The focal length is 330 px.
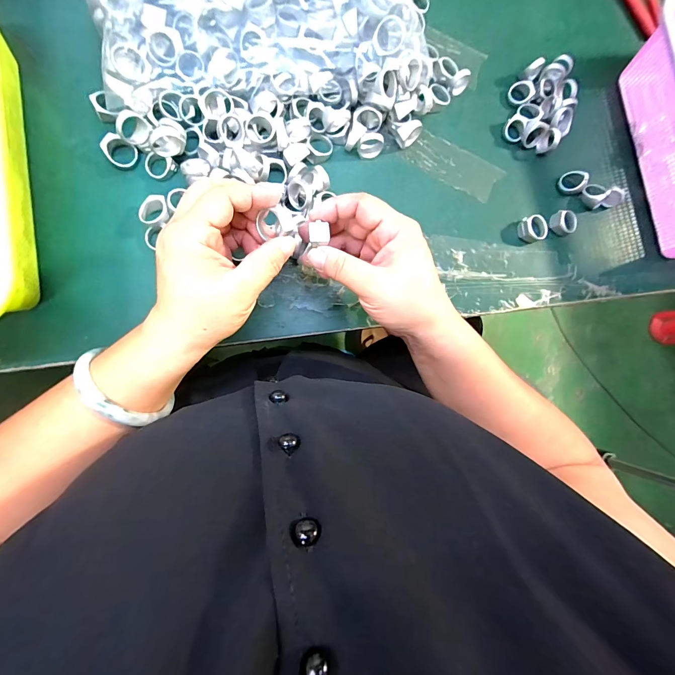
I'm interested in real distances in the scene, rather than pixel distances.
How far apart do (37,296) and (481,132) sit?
0.437 meters

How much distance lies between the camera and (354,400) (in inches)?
8.43

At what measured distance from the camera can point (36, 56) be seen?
0.288m

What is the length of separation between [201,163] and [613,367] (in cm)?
148.6

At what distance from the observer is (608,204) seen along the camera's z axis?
351 millimetres

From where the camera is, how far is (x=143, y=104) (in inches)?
10.90

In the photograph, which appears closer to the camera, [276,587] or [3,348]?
[276,587]

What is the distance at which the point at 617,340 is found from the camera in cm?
121.7

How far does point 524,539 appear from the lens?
0.146m

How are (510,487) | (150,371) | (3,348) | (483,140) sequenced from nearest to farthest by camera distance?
1. (510,487)
2. (150,371)
3. (3,348)
4. (483,140)

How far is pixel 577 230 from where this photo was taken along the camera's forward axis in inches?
13.85

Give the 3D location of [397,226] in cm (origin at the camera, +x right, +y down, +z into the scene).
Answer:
(4.0, -7.5, 22.2)

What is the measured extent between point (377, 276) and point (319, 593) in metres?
0.173

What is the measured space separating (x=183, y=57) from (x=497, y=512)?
0.419 m

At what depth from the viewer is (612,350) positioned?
121.5 centimetres

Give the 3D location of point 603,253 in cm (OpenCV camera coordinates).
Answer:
(28.6, -9.0, 35.5)

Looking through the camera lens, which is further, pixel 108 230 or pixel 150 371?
pixel 108 230

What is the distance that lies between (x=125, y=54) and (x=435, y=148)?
11.16 inches

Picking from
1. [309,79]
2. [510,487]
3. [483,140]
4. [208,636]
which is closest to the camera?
[208,636]

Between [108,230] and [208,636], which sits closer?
[208,636]

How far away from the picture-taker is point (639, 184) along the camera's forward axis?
0.360 m

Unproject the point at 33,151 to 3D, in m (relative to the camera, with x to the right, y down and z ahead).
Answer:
(-0.258, -0.158, 0.280)

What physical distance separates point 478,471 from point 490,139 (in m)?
0.337
